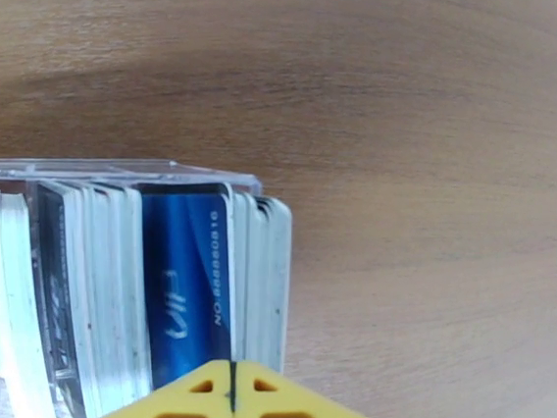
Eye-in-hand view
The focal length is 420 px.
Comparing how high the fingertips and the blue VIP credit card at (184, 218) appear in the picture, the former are lower.
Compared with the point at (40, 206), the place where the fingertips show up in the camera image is lower.
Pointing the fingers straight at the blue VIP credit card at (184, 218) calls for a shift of 0.017 meters to the left and 0.026 meters up.
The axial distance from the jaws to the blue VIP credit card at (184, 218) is 0.025 meters.
